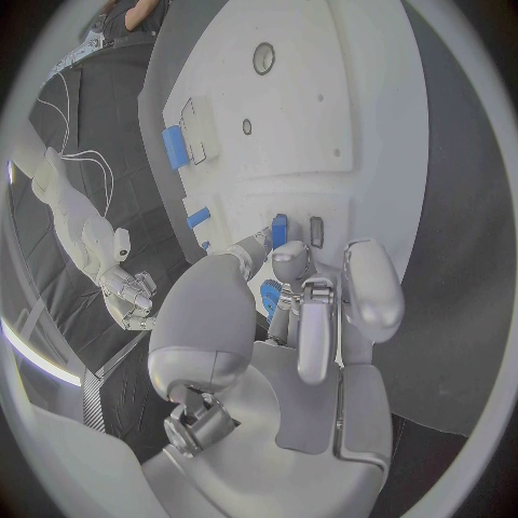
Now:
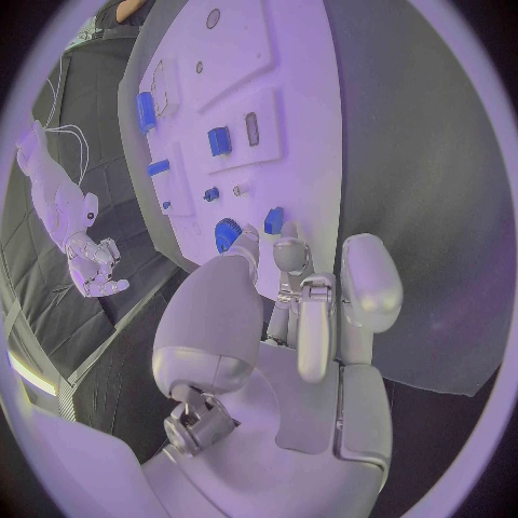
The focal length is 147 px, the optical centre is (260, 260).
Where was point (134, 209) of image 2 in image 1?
[162, 216]
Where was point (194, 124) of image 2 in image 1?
[240, 185]
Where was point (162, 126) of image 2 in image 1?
[196, 167]
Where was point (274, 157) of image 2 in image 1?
[335, 264]
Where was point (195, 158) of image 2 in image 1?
[241, 217]
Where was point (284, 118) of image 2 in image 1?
[351, 230]
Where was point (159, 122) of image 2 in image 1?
[192, 161]
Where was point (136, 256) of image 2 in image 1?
[165, 259]
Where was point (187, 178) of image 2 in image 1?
[229, 229]
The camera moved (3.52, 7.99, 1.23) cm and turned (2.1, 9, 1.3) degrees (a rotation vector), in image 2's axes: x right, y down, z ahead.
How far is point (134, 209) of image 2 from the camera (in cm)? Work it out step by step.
Match in image 1: (162, 216)
Lens distortion: too large to triangulate
Depth by eye ≈ 82.7 cm
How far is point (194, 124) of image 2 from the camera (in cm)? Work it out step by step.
Match in image 1: (240, 185)
Lens distortion: too large to triangulate
Depth by eye ≈ 15.3 cm
